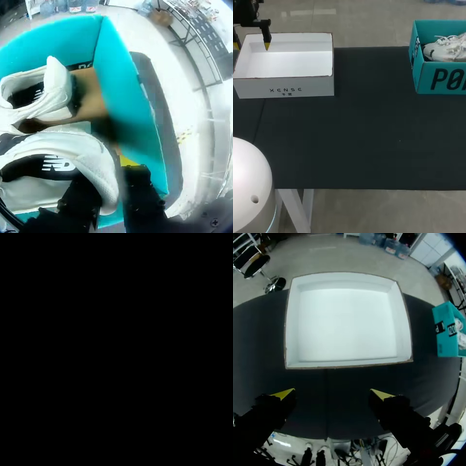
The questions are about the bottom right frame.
Could you estimate how far the white box at (344, 320) is from the camera?
A. 21.1 centimetres
B. 35.4 centimetres
B
What's the straight distance from pixel (248, 380) over to the white box at (344, 320)?
A. 50.9 centimetres
B. 91.9 centimetres
C. 28.2 centimetres
A
depth check: pixel (248, 380) beyond pixel (332, 265)?
A. No
B. Yes
A
If I drew a straight line from pixel (332, 265) to pixel (345, 377), how long would it be?
A. 158.4 centimetres
B. 78.3 centimetres
A
I'd like the distance from the camera to pixel (373, 328).
A. 37.0 centimetres
B. 61.4 centimetres
A
distance from camera to pixel (314, 334)?
A. 83.4 centimetres
B. 33.6 centimetres
C. 131.4 centimetres
D. 53.0 centimetres
B
I'd like the distance from the camera to pixel (345, 377).
A. 22.1 centimetres
B. 55.1 centimetres
C. 34.9 centimetres
D. 14.0 centimetres
C
